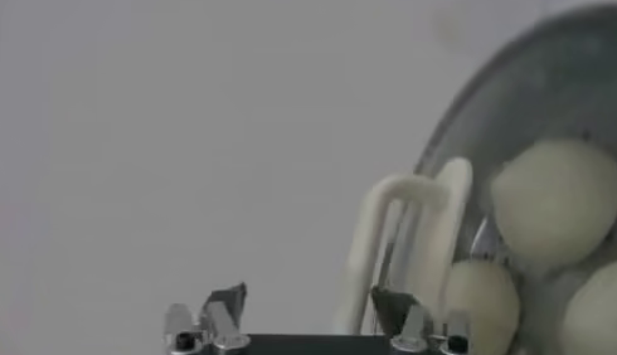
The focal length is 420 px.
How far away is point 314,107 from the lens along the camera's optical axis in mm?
577

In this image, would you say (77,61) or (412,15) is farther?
(412,15)

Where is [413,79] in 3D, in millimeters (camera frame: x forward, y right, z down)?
(593, 147, -137)

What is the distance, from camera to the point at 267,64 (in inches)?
22.54

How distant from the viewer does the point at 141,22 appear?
556 millimetres

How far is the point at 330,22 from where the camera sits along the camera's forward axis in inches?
23.18

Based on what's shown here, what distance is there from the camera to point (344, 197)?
572 millimetres

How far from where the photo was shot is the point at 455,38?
60.7 centimetres

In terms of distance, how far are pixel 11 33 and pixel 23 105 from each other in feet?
0.31

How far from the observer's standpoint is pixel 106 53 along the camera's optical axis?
547mm

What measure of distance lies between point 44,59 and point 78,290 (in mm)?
305

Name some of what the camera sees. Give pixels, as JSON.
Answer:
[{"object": "handle", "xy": [406, 231]}]

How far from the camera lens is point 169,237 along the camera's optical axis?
0.54m

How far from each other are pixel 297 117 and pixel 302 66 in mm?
72

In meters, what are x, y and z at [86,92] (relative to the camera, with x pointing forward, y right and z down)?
(0.540, -0.294, -0.112)

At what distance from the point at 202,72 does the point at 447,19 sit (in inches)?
14.05
